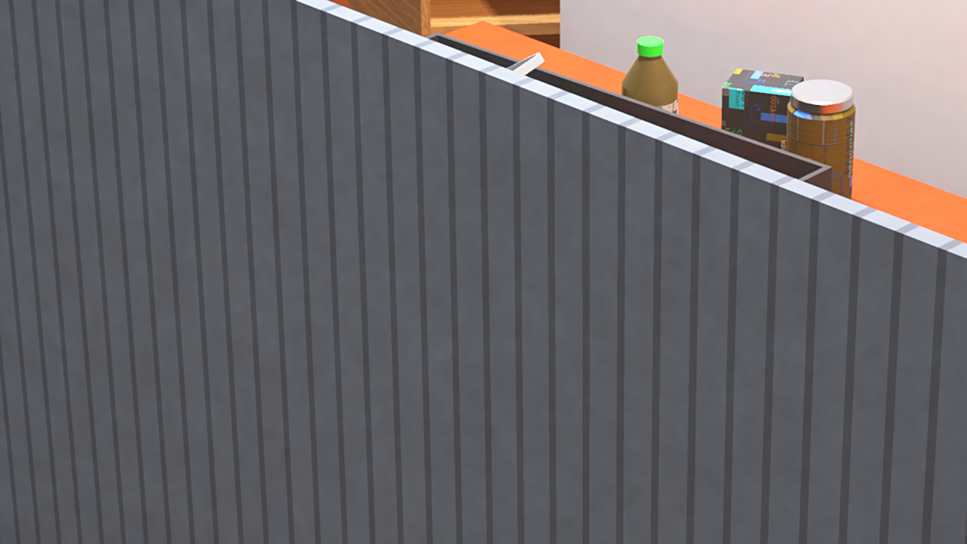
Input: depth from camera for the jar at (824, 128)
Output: Approx. 3.37m.
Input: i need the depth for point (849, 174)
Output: Approx. 3.42m.
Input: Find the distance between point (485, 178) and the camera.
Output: Approx. 2.67m.
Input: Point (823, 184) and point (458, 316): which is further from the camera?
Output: Point (823, 184).
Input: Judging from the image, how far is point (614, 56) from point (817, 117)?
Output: Approx. 0.72m.
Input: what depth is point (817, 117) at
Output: Approx. 3.37m.
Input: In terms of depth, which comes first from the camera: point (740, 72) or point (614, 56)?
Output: Point (740, 72).
